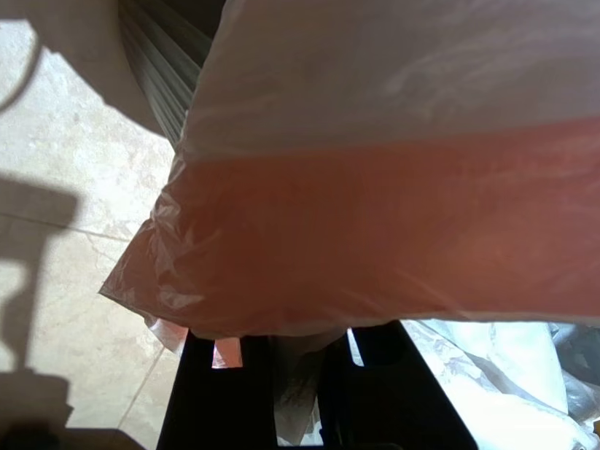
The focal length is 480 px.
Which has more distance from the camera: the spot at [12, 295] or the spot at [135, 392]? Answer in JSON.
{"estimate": "spot at [135, 392]"}
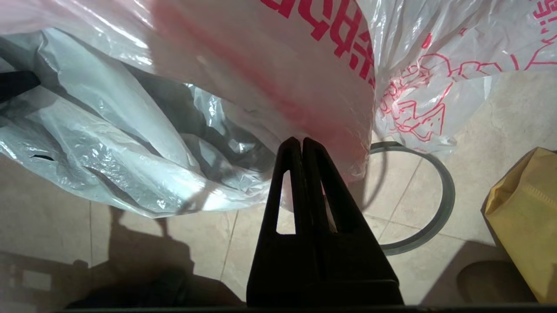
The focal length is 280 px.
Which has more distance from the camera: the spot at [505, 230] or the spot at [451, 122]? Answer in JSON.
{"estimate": "spot at [505, 230]"}
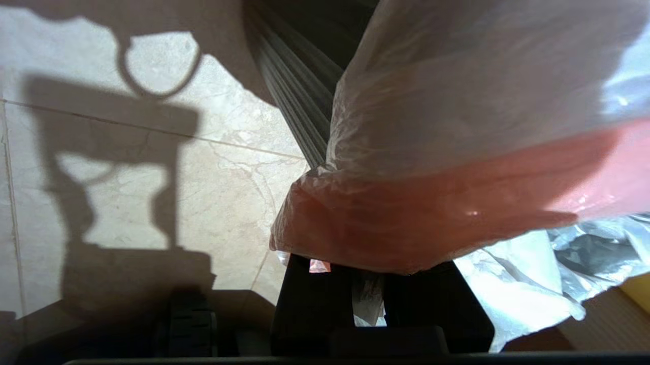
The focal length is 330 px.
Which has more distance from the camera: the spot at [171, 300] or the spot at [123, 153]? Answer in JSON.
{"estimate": "spot at [171, 300]"}
